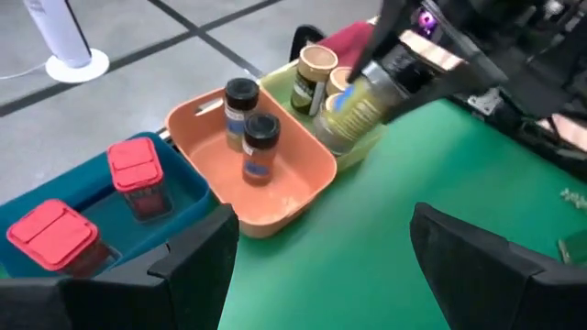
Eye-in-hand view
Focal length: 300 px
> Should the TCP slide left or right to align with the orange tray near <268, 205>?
left
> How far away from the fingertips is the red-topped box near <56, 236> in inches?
11.1
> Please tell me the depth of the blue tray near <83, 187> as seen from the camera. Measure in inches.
13.6
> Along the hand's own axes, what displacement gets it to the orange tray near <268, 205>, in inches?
2.0 left, 5.3 down, 10.8 forward
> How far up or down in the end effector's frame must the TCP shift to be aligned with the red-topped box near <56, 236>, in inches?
3.8 down
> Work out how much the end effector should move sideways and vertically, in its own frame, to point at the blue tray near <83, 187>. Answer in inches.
10.3 left, 3.3 down
